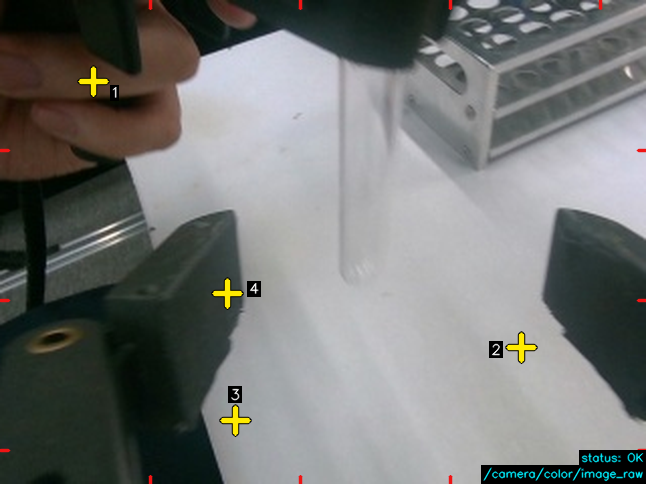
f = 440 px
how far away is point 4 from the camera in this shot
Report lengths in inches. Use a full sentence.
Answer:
The distance from the camera to point 4 is 4 in.
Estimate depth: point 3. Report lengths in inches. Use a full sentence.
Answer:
The camera depth at point 3 is 8 in.
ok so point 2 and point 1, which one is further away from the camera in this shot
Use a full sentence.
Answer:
Of point 2 and point 1, the more distant from the viewpoint is point 2.
